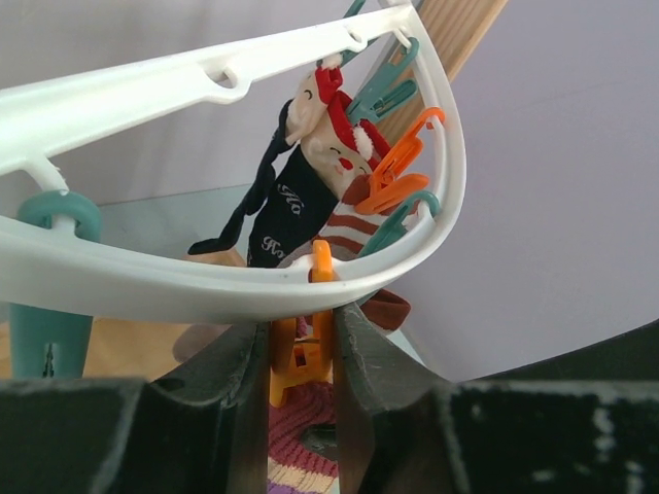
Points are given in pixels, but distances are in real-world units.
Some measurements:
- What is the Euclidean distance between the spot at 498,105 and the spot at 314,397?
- Roughly 22.7 inches
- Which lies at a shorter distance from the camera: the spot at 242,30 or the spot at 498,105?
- The spot at 242,30
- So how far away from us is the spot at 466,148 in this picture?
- Roughly 25.9 inches
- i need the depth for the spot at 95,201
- Roughly 23.0 inches
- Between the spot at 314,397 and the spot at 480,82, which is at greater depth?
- The spot at 480,82
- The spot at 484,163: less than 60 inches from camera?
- Yes
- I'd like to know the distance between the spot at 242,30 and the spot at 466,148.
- Roughly 13.9 inches
